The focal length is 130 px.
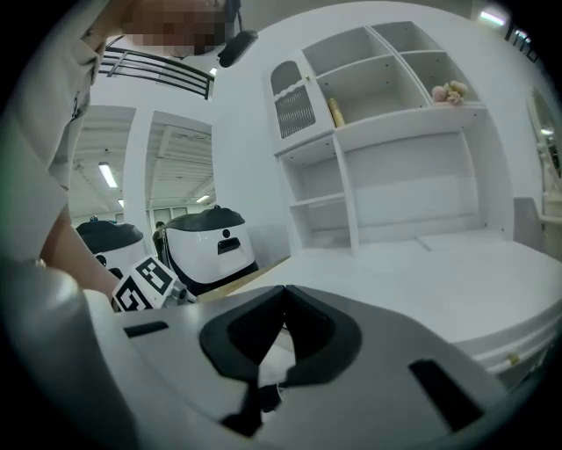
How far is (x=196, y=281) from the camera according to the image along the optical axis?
61.2 cm

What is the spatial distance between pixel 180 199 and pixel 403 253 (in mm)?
7370

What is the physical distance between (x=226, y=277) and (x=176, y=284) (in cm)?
62.2

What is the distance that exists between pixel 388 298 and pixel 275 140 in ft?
2.382

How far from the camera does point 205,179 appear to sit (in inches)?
175.13

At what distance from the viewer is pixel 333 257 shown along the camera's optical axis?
1.734 feet

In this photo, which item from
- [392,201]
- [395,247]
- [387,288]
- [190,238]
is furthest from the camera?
[190,238]

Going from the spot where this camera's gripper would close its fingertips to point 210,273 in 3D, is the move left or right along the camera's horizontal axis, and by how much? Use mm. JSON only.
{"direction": "left", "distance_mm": 387}

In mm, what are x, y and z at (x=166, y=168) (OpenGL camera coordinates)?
(-3149, 1498, -2786)

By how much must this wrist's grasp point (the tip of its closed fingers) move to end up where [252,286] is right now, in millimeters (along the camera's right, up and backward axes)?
(-88, -149, -292)

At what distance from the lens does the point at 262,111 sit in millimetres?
940

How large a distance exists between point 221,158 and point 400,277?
177.8cm

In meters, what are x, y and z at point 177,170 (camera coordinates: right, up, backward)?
(-3.048, 1.531, -3.153)

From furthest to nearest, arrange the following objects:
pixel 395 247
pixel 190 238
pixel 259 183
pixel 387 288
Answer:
pixel 259 183, pixel 190 238, pixel 395 247, pixel 387 288

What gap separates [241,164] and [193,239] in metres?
0.843

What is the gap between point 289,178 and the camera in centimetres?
64.3

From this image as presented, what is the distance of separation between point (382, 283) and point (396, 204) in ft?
1.511

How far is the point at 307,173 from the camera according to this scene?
2.547 ft

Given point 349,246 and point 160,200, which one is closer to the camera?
point 349,246

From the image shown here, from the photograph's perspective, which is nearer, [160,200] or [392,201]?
[392,201]

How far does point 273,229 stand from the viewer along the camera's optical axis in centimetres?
103.3

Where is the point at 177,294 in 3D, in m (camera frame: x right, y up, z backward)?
(-0.161, -0.111, -0.159)

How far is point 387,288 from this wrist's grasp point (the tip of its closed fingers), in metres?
0.315

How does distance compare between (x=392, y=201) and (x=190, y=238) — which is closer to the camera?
(x=392, y=201)

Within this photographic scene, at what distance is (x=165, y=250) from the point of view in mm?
690

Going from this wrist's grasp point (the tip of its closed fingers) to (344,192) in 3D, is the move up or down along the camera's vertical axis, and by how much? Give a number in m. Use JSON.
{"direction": "up", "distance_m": 0.166}

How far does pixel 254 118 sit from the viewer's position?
1006 millimetres
